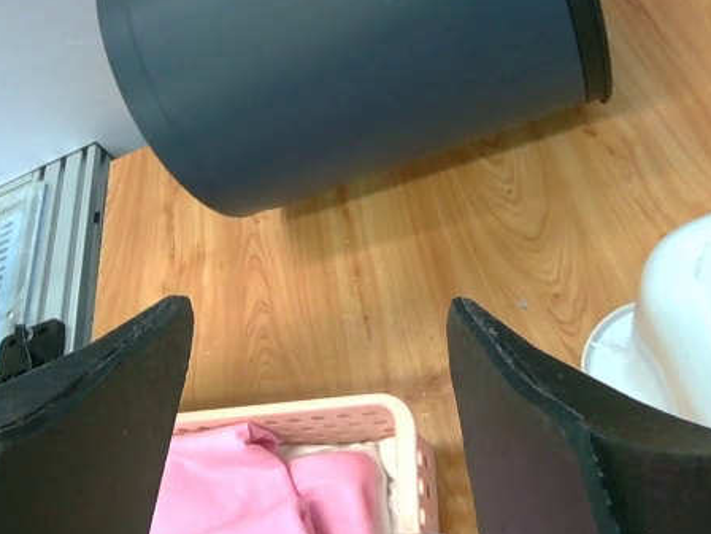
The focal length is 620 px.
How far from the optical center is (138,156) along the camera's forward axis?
622 mm

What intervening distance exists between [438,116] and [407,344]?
15.1 cm

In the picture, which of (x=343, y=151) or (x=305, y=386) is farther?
(x=305, y=386)

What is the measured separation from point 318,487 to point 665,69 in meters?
0.361

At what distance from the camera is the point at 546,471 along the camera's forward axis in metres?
0.082

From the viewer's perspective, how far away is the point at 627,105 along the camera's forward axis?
42.7 cm

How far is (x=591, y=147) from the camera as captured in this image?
0.424 m

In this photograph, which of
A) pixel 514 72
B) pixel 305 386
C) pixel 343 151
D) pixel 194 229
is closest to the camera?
pixel 514 72

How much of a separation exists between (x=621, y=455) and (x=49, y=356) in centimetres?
54.9

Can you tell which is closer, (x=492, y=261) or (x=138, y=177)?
(x=492, y=261)

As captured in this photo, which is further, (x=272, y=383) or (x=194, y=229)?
(x=194, y=229)

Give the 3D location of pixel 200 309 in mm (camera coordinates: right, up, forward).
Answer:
(-125, -34, 499)

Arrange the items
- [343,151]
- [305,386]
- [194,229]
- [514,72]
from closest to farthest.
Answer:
[514,72], [343,151], [305,386], [194,229]

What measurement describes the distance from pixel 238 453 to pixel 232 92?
0.203m

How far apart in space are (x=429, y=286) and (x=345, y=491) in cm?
15.3

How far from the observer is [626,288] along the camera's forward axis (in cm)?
37.4

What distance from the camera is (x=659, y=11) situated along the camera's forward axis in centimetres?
45.0

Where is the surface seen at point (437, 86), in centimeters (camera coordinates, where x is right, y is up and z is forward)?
(4.5, 10.0, 33.9)

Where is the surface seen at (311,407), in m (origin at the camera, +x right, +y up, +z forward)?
(-0.023, -0.074, 0.329)

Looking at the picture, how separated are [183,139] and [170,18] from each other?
0.069 metres

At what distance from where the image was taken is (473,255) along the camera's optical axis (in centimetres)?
42.4

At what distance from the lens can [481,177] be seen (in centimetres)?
44.9

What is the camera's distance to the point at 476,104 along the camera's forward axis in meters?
0.352
